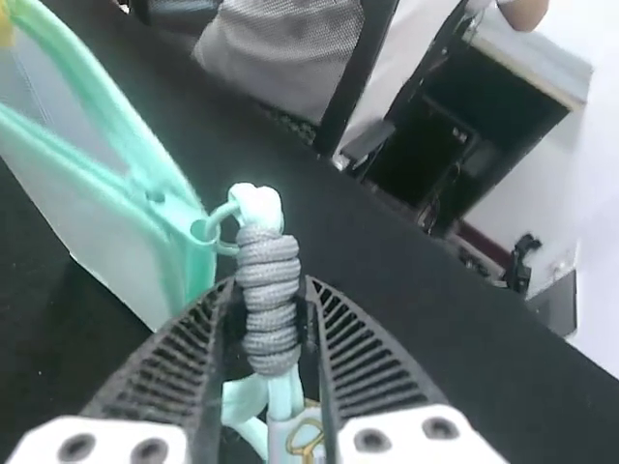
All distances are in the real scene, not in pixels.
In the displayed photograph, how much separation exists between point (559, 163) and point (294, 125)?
1.246 m

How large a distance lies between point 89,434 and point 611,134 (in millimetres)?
1730

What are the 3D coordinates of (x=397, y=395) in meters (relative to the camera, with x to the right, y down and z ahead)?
(0.018, 0.032, 0.084)

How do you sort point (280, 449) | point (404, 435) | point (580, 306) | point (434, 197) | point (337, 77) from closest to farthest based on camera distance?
point (404, 435), point (280, 449), point (337, 77), point (580, 306), point (434, 197)

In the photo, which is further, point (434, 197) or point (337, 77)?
point (434, 197)

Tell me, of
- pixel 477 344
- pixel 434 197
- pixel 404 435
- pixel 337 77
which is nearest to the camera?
pixel 404 435

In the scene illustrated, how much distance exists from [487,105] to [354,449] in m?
1.587

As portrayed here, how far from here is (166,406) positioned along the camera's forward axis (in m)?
0.083

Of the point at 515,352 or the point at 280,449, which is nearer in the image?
the point at 280,449

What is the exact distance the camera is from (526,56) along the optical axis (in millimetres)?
1336

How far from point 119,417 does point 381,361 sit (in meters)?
0.052

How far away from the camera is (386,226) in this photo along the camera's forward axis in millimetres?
479

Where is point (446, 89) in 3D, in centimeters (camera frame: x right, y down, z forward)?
(48.7, -46.9, 150.0)

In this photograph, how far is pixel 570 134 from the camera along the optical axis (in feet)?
4.895

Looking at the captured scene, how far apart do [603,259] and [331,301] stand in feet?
4.685

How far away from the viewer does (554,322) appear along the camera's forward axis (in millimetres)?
1246

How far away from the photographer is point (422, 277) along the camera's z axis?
445mm

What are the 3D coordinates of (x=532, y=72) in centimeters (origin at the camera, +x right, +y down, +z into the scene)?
(65.8, -44.6, 126.7)

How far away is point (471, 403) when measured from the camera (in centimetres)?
36.7

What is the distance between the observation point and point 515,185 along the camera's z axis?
65.85 inches

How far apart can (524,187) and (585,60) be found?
0.464 metres

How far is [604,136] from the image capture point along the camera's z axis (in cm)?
143.3
